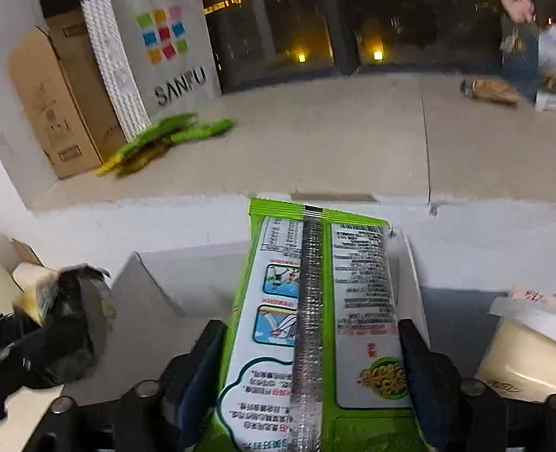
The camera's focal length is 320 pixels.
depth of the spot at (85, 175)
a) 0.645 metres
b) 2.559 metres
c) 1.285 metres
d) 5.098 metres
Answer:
a
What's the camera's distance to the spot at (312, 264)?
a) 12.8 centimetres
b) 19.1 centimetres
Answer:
a
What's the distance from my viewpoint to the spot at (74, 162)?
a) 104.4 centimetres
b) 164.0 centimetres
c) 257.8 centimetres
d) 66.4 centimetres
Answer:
d
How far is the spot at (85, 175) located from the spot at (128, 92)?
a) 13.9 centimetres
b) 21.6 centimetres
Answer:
b
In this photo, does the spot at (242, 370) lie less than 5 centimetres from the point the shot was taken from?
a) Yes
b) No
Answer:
b
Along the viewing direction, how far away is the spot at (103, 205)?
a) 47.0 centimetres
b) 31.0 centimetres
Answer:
a
